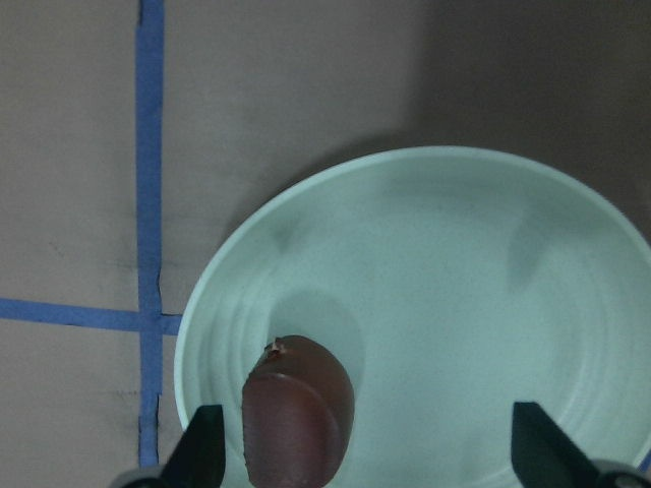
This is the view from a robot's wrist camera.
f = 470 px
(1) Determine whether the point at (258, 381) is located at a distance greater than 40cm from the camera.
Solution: no
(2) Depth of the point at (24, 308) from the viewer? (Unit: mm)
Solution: around 208mm
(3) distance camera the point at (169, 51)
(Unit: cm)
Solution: around 17.3cm
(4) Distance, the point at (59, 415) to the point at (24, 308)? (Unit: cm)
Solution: around 5.7cm
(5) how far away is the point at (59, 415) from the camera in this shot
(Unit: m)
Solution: around 0.226m
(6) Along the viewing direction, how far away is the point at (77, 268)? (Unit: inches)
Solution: around 7.9in
